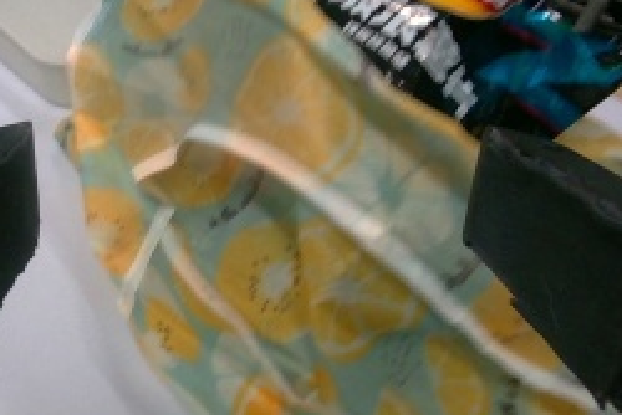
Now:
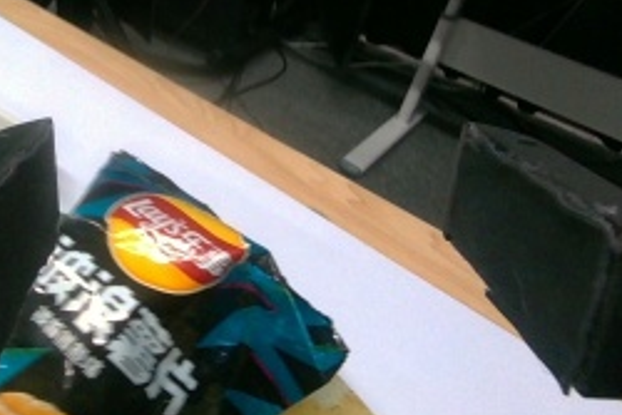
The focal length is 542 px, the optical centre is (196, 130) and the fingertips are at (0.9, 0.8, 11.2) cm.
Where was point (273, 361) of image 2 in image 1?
[542, 98]
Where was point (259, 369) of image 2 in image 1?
[525, 110]
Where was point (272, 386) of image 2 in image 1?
[540, 121]
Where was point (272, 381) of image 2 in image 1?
[540, 116]
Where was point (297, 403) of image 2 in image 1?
[569, 127]
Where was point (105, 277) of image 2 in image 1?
out of view
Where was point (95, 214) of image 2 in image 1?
out of view
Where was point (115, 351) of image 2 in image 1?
[420, 50]
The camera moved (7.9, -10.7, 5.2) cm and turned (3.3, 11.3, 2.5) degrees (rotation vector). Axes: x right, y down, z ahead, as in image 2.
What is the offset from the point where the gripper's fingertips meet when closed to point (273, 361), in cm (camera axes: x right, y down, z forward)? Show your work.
Match in image 1: (542, 98)
Lens distortion: small
Corrected for the turn = (542, 98) rotated by (-3.3, -11.3, -2.5) degrees = (405, 119)
Disparity in y = 119 − 361 = -242 px
Pixels from centre = 119 − 130 = -11 px
Depth = (focal length × move down − pixels from centre × move ahead) ÷ disparity = (542 × (-10.7) − (-11) × 5.2) ÷ (-242) = (-5799.4 − (-57.2)) ÷ (-242) = -5742.2 ÷ (-242) = 23.7 cm
Right of the camera = (x − centre x) × depth ÷ focal length = (273 − 196) × 23.7 ÷ 542 = 3.4 cm
Down from the camera = (y − centre y) × depth ÷ focal length = (361 − 130) × 23.7 ÷ 542 = 10.1 cm
Offset = (right, down, depth) − fingertips = (3.4, 10.1, 23.7) − (0.9, 0.8, 11.2) = (2.5, 9.3, 12.5) cm
Would closing now pinch that exact spot? no
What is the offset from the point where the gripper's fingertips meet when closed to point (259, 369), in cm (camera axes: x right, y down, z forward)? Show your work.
Match in image 1: (525, 110)
Lens distortion: small
Corrected for the turn = (525, 110) rotated by (-3.3, -11.3, -2.5) degrees = (392, 131)
Disparity in y = 131 − 369 = -238 px
Pixels from centre = 131 − 130 = 1 px
Depth = (focal length × move down − pixels from centre × move ahead) ÷ disparity = (542 × (-10.7) − 1 × 5.2) ÷ (-238) = (-5799.4 − 5.2) ÷ (-238) = -5804.6 ÷ (-238) = 24.4 cm
Right of the camera = (x − centre x) × depth ÷ focal length = (259 − 196) × 24.4 ÷ 542 = 2.8 cm
Down from the camera = (y − centre y) × depth ÷ focal length = (369 − 130) × 24.4 ÷ 542 = 10.8 cm
Offset = (right, down, depth) − fingertips = (2.8, 10.8, 24.4) − (0.9, 0.8, 11.2) = (1.9, 10.0, 13.2) cm
Would closing now pinch that exact spot? no
